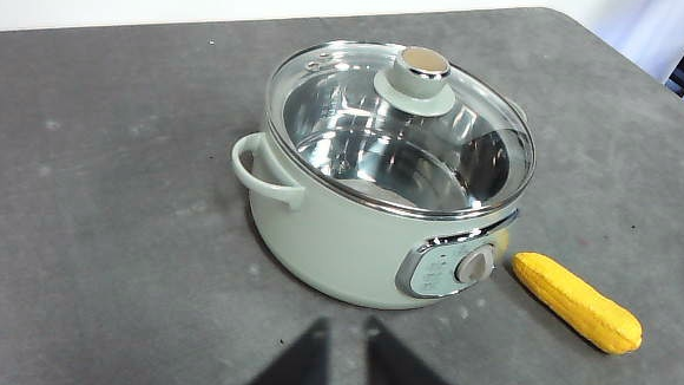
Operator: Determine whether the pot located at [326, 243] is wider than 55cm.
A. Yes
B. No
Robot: B
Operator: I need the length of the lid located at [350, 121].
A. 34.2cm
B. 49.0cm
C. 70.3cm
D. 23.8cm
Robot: D
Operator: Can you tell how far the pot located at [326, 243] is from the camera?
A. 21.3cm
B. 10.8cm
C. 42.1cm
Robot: C
